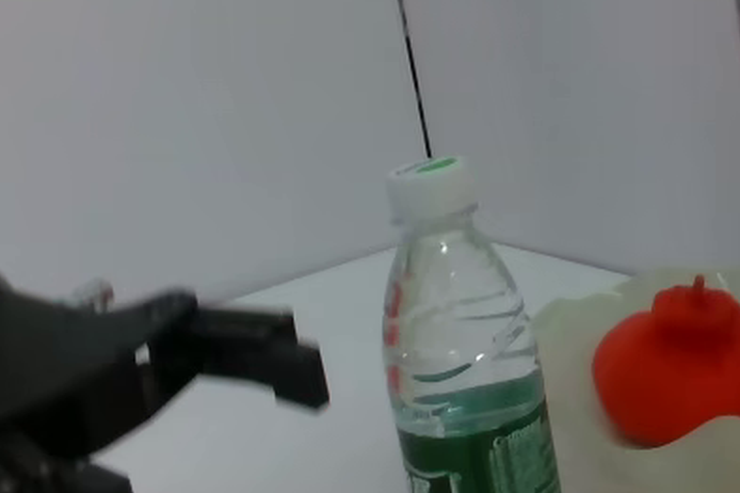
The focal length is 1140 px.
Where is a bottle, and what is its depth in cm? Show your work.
Pixel: (471, 416)
Opposite edges: (391, 399), (541, 373)
Apparent span = √((541 - 391)² + (399 - 373)²) = 152 px
Physical span ≈ 5.8 cm
Depth = focal length · physical span / apparent span = 1140 · 5.8 / 152 = 43.5 cm
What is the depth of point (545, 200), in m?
0.908
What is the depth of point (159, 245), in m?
0.940
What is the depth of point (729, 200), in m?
0.732
